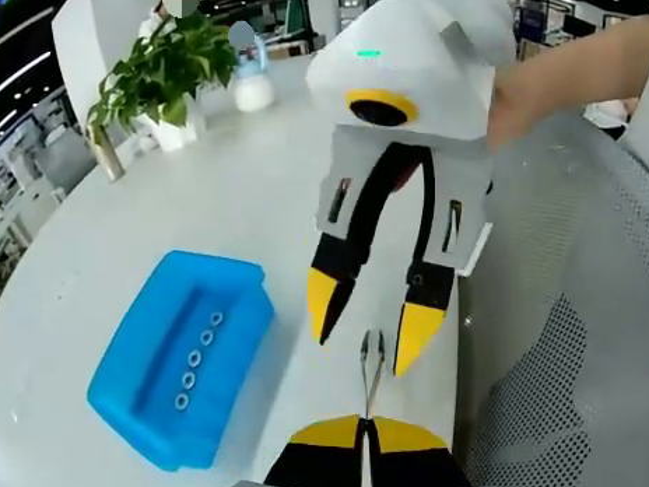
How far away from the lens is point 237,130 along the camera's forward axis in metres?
0.624

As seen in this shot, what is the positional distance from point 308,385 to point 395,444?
139mm

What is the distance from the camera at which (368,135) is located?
0.152m

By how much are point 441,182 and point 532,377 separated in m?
0.164

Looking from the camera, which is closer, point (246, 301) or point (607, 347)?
point (607, 347)

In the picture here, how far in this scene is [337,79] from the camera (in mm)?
92

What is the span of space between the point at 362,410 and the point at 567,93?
0.880 feet

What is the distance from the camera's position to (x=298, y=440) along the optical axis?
78 millimetres

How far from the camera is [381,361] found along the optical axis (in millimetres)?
207

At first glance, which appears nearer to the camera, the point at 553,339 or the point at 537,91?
the point at 537,91

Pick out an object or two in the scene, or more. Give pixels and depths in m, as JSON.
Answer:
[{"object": "tweezers", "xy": [378, 360], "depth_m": 0.208}]

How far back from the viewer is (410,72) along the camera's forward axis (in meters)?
0.081

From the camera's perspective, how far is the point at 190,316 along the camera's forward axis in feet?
0.883

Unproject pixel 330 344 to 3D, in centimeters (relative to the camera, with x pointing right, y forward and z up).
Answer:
(0.4, 22.5, -8.0)

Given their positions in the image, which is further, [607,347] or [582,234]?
[582,234]

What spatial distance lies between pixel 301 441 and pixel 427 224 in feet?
0.370

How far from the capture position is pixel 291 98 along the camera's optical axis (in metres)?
0.733

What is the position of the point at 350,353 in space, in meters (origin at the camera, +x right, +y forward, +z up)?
(0.019, 0.217, -0.085)
